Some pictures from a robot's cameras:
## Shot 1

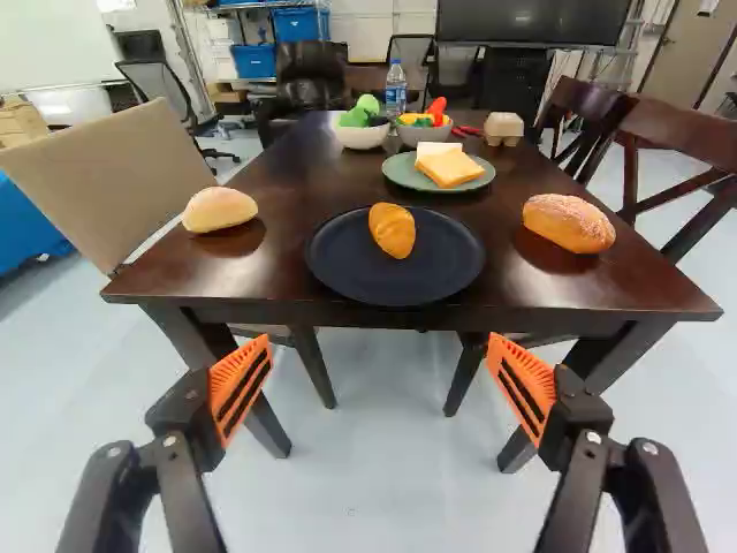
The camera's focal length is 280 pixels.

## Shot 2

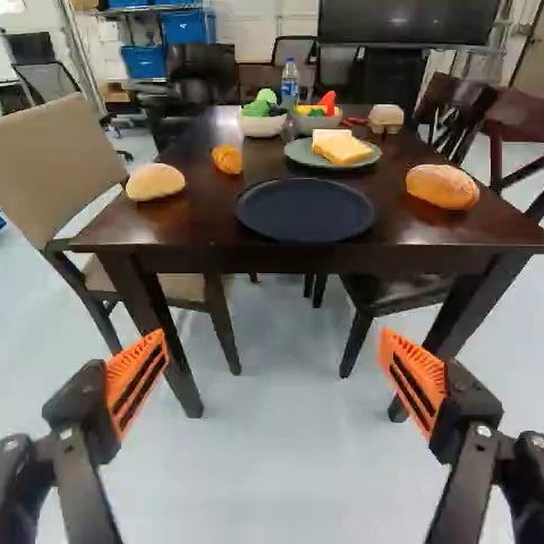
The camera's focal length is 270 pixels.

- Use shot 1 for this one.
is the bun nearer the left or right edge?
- left
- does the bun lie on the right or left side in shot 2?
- left
